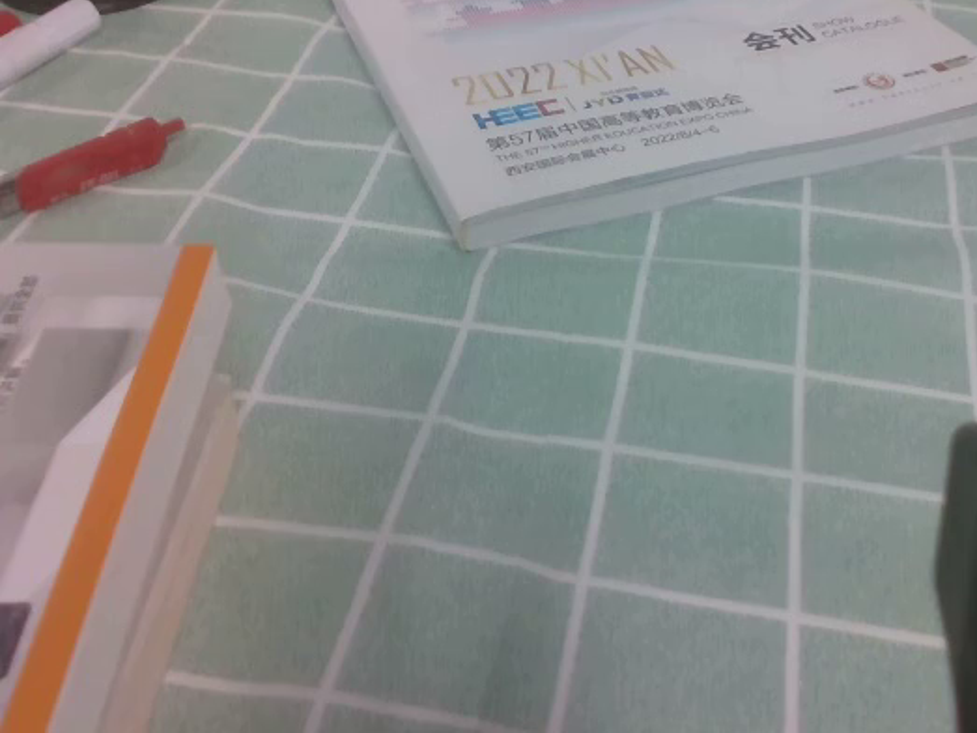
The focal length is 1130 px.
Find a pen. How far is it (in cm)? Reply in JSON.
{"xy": [131, 148], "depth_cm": 37.5}
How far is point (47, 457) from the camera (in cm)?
22.9
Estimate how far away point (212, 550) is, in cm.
26.4
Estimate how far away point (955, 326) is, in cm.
32.7
